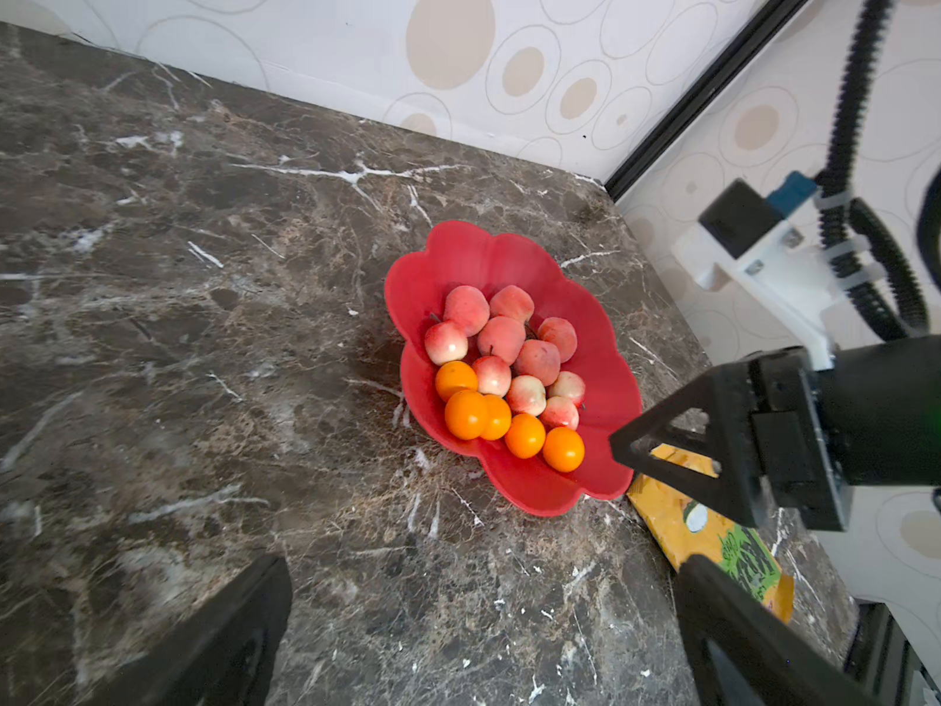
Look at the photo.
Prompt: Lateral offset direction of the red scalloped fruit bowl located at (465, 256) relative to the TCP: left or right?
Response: left

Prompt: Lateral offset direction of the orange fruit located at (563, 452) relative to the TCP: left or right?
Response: right

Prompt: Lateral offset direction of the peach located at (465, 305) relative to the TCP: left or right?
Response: left

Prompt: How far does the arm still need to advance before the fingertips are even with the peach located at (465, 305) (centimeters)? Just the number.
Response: 25.4

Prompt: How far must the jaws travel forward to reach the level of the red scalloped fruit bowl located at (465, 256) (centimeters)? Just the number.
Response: 30.2

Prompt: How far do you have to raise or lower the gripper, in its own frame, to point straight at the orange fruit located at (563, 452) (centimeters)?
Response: 11.9 down

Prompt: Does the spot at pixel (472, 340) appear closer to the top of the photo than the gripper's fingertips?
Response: yes

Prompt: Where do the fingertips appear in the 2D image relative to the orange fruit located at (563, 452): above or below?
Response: below

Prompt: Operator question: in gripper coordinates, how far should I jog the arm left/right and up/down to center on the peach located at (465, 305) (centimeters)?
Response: 1.3 left, 3.0 down

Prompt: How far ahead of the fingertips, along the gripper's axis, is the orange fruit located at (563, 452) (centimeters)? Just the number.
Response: 18.4

